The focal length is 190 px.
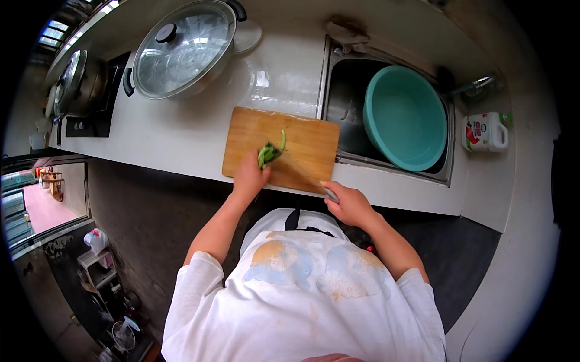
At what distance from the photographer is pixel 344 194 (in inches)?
14.68

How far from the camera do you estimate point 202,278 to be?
25.9 cm

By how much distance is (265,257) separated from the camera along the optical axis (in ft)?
0.857

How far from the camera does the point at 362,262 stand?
257mm

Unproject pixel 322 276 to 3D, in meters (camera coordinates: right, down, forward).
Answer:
(0.057, 0.139, 0.239)

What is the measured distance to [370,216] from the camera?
0.352 m

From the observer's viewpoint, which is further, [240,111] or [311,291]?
[240,111]

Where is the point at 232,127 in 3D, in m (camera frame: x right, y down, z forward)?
(-0.143, -0.152, 0.489)

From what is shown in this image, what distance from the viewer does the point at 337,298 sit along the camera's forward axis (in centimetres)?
20.6

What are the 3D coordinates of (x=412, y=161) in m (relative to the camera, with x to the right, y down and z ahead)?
(0.436, -0.068, 0.513)

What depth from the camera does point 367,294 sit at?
201 mm

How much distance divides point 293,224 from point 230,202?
0.146 meters

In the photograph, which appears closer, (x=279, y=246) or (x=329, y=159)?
(x=279, y=246)

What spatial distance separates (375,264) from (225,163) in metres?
0.441

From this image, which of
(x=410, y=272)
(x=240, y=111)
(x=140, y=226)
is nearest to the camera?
(x=410, y=272)

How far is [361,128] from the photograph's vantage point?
0.701 meters

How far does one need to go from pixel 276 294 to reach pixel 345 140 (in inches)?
25.05

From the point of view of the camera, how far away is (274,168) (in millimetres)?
513

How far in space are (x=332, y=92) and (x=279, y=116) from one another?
13.21 inches

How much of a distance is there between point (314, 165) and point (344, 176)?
9.3 centimetres

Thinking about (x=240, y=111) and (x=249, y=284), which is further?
(x=240, y=111)

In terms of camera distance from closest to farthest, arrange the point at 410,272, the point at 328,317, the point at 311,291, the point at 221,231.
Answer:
the point at 328,317 < the point at 311,291 < the point at 410,272 < the point at 221,231

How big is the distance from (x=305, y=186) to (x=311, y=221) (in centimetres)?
11.9
